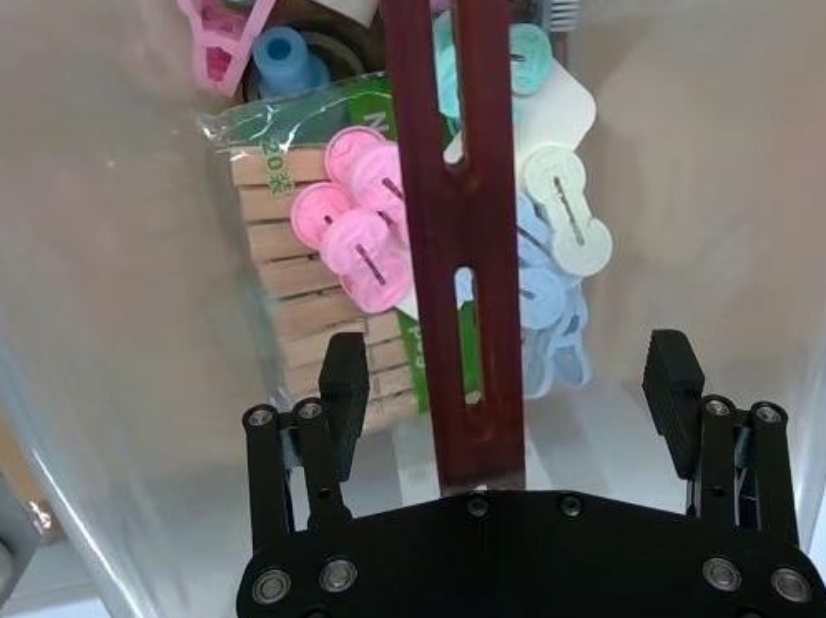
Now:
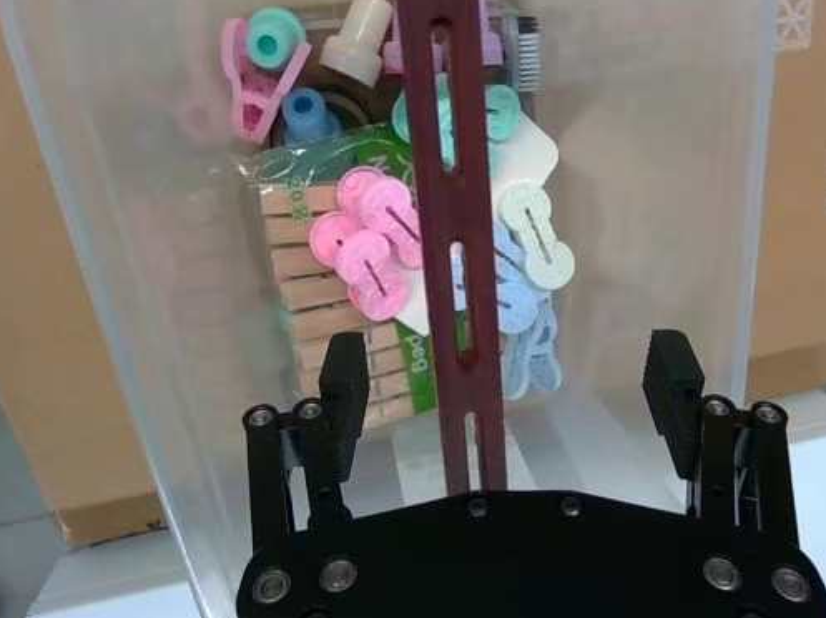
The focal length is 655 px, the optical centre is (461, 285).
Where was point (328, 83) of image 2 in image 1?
[312, 21]
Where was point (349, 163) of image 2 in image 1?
[340, 122]
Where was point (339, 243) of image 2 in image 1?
[328, 221]
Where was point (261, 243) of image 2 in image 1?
[235, 219]
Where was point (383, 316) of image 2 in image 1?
[381, 307]
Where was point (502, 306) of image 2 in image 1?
[525, 296]
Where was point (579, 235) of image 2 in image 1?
[617, 210]
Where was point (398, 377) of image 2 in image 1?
[399, 373]
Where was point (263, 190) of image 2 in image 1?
[234, 156]
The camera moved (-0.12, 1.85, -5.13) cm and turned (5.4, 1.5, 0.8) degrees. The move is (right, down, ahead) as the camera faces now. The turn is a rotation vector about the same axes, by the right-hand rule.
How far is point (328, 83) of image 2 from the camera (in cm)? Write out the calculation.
In image 1: (312, 21)
Lens distortion: small
Corrected for the turn = (312, 21) rotated by (-5.4, -1.5, -0.8) degrees = (296, 91)
Disparity in x = 296 − 328 = -32 px
Pixels from centre = 296 − 461 = -165 px
Depth = (focal length × move right − pixels from centre × move ahead) / disparity = (655 × (-0.12) − (-165) × (-5.13)) / (-32) = (-78.6 − 846.45) / (-32) = -925.05 / (-32) = 28.9 cm
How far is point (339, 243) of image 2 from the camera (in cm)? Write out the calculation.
In image 1: (328, 221)
Lens distortion: small
Corrected for the turn = (328, 221) rotated by (-5.4, -1.5, -0.8) degrees = (310, 285)
Disparity in y = 285 − 243 = 42 px
Pixels from centre = 285 − 285 = 0 px
Depth = (focal length × move down − pixels from centre × move ahead) / disparity = (655 × 1.85 − 0 × (-5.13)) / 42 = (1211.75 − 0) / 42 = 1211.75 / 42 = 28.9 cm
